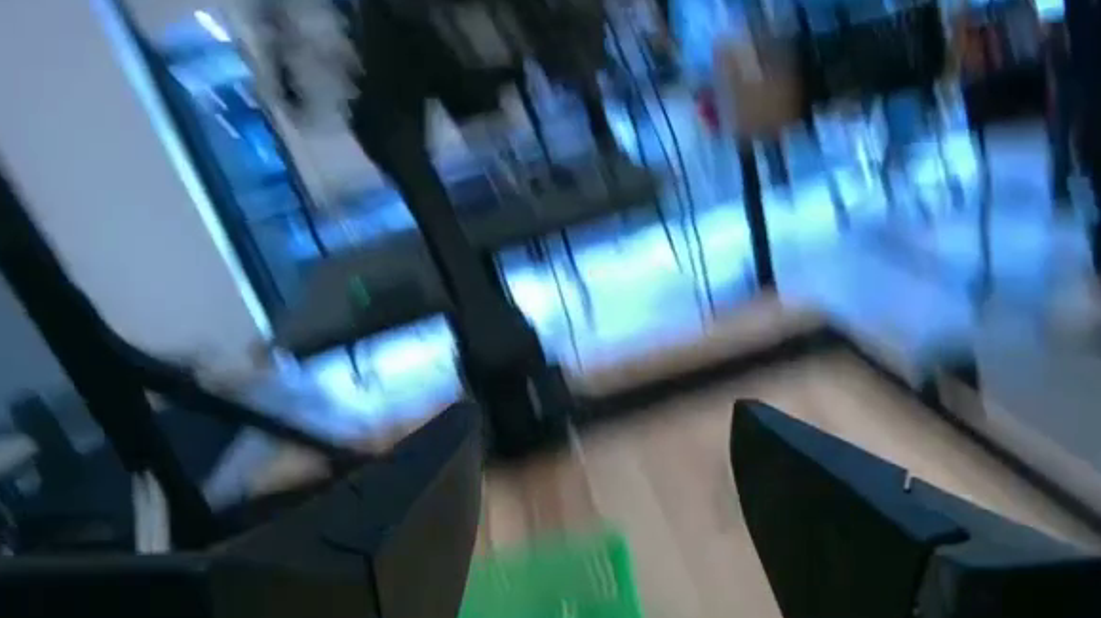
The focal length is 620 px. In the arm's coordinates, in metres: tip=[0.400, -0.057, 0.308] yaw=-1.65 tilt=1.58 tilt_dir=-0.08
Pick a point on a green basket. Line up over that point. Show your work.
Green basket: at (552, 598)
Where the gripper would land: below the image
Error right in the image ≈ -0.090 m
Error up in the image ≈ 0.268 m
Image right, in the arm's axes = (cos(yaw), sin(yaw)) = (cos(-1.65), sin(-1.65)) = (-0.079, -0.997)
Image up, in the arm's axes = (-sin(yaw), cos(yaw)) = (0.997, -0.079)
Move = error right × image right + error up × image up = -0.090 × (-0.079, -0.997) + 0.268 × (0.997, -0.079) = (0.274, 0.069) m
New position = tip + move = (0.400, -0.057) + (0.274, 0.069) = (0.674, 0.012) m
Length of the move = √(0.274² + 0.069²) = 0.283 m
Already lined up (within 0.02 m)? 0.283 ≥ 0.02, so no
